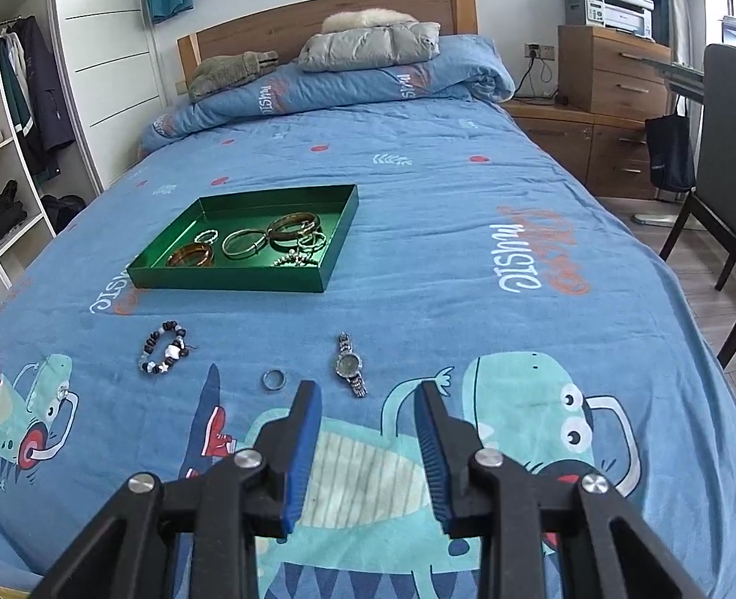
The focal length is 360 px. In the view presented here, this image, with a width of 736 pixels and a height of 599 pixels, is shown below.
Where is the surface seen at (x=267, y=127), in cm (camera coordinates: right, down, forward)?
(-35.2, -60.0, 112.9)

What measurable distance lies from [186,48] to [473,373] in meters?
2.127

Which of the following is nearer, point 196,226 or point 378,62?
point 196,226

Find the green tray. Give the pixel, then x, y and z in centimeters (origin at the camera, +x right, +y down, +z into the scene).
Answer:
(232, 284), at (-16.1, -1.8, 40.8)

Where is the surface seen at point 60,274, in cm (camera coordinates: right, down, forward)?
(-64.2, -4.9, 54.9)

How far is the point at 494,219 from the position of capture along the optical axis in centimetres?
47.4

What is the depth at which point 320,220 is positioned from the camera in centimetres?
52.3

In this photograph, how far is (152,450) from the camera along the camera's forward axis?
261mm

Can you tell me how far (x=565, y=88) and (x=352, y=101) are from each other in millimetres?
1137

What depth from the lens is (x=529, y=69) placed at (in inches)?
56.77

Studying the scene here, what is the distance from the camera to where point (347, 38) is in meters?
1.100

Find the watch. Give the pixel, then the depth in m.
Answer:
[350,364], 0.308 m

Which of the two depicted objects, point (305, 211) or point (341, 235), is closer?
point (341, 235)

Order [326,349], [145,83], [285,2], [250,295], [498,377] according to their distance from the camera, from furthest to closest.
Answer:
[145,83] → [285,2] → [250,295] → [326,349] → [498,377]

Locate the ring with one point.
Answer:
[274, 380]

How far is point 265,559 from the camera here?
0.195 m

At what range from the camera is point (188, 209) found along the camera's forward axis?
561 millimetres

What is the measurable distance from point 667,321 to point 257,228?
1.849 feet

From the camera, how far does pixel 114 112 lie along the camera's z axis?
50.99 inches

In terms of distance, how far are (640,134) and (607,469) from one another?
69.85 inches
